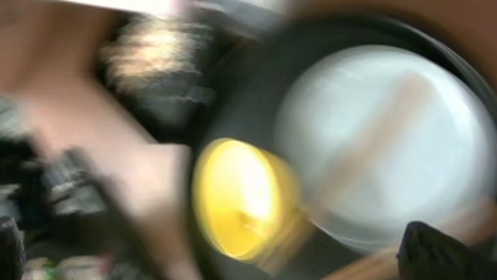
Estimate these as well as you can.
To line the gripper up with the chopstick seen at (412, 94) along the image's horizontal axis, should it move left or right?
right

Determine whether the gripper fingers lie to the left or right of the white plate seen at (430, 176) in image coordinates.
left

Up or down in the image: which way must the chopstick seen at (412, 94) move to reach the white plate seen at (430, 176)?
down

